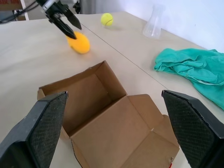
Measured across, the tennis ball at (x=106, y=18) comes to 2.2 inches.
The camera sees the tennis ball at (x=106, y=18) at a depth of 24.4 inches.
